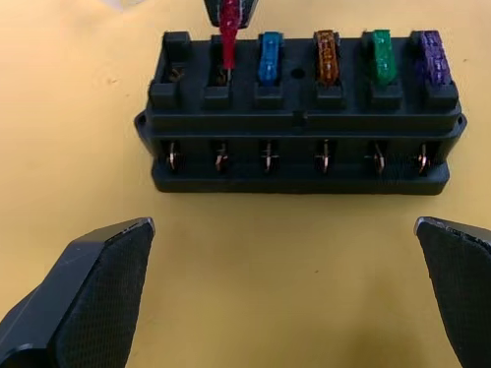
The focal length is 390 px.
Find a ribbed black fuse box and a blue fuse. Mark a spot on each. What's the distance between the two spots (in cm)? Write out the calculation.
Ribbed black fuse box: at (377, 131), depth ~ 11.1 cm
Blue fuse: at (272, 38), depth ~ 11.7 cm
Offset across the image ~ 4.2 cm
Depth offset = 11.7 - 11.1 = 0.6 cm
Total distance = sqrt(offset across the image**2 + depth offset**2) = sqrt(4.2**2 + 0.6**2) = 4.2 cm
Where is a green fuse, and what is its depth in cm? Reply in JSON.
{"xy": [383, 48], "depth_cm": 11.2}
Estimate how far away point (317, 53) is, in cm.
11.8
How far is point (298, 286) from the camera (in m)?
0.108
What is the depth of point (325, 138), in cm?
11.2
